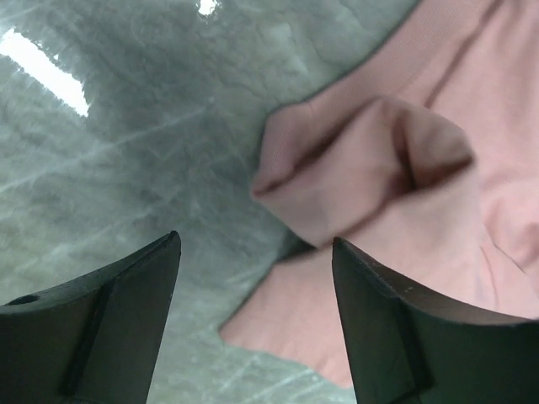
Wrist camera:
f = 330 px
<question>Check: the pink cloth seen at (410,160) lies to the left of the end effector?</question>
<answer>No.</answer>
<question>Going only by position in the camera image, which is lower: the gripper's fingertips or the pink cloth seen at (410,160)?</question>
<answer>The gripper's fingertips are lower in the camera image.</answer>
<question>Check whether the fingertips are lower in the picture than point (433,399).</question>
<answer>No.</answer>
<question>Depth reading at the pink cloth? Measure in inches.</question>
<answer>Estimated at 6.3 inches.</answer>
